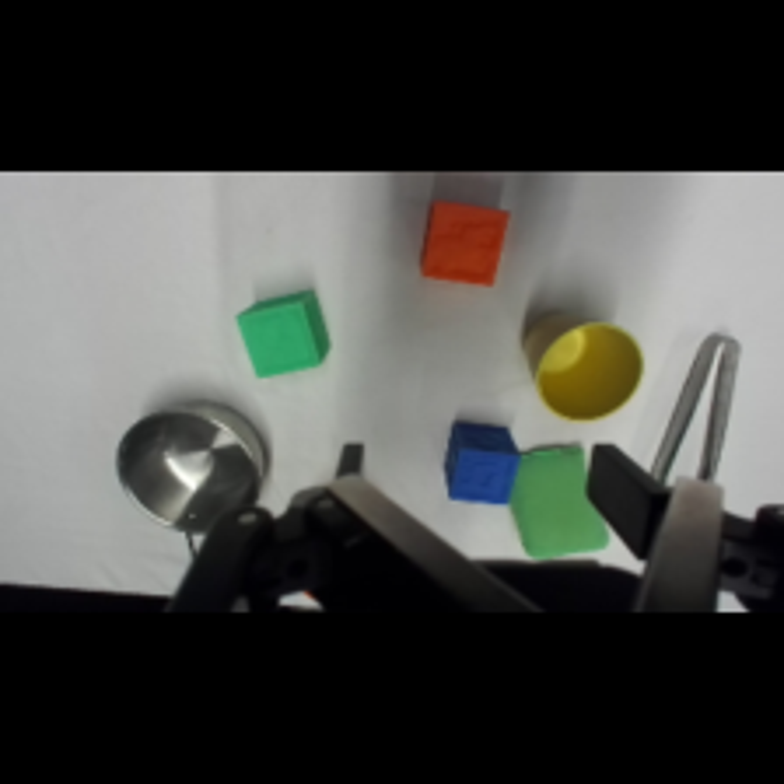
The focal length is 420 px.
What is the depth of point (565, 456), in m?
0.42
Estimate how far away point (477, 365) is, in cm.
40.4
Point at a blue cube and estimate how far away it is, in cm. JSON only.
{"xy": [484, 460], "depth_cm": 38.7}
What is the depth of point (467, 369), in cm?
40.5
